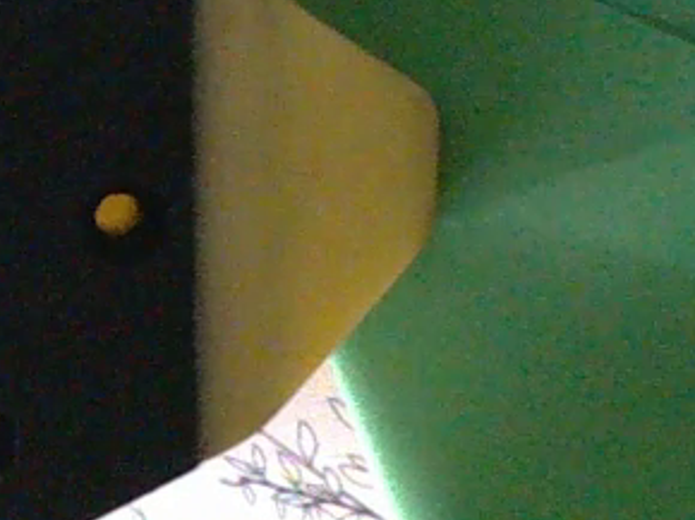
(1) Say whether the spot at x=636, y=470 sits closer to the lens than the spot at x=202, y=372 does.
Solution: No
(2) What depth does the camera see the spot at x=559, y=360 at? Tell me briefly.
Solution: 9.5 cm from the camera.
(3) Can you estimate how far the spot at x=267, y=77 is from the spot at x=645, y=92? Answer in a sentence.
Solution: My estimate is 3.9 cm.
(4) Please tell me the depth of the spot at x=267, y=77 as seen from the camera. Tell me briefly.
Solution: 6.5 cm or so.
